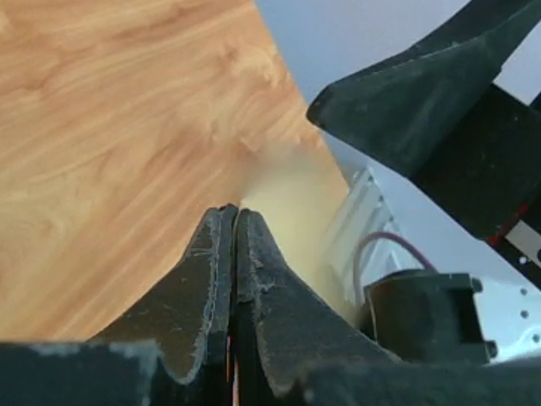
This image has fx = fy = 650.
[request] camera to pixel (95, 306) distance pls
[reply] Approximately 39.4 cm
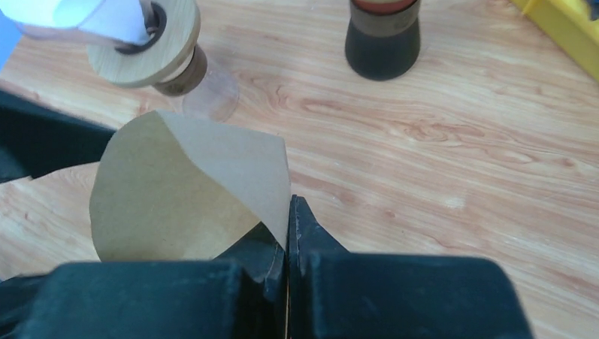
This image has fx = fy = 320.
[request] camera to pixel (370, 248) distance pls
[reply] Approximately 34.8 cm
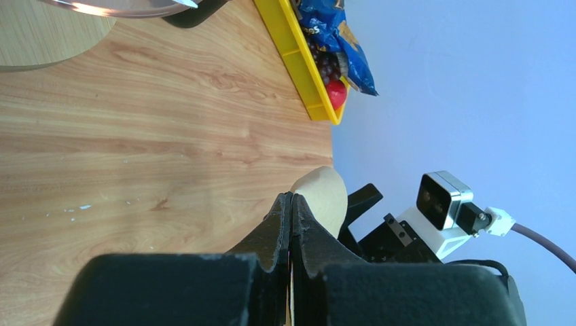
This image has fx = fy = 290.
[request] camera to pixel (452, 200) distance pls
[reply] Approximately 24.2 cm
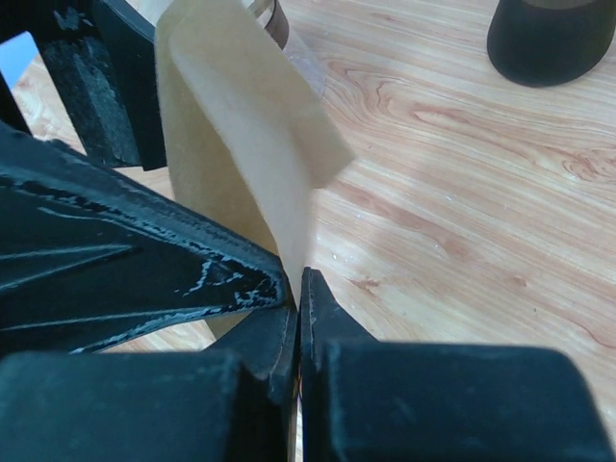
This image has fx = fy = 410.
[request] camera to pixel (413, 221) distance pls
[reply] Approximately 33.8 cm
